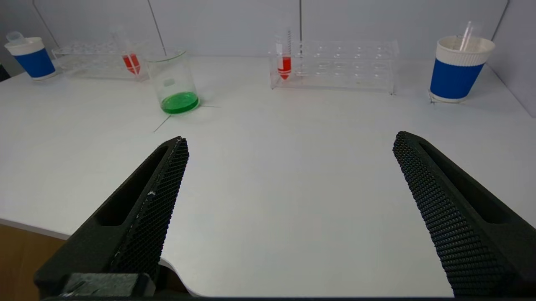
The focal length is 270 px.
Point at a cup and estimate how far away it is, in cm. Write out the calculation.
Position in the image: (172, 80)
Endpoints: (152, 84), (191, 74)
Span in pixels = sqrt((191 - 152)^2 + (84 - 74)^2) = 40 px
Actual span: about 6.9 cm
Distance = focal length * actual span / span in pixels = 270 * 6.9 / 40 = 46.6 cm
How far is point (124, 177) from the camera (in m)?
0.380
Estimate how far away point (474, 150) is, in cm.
36.4
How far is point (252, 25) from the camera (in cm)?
67.0
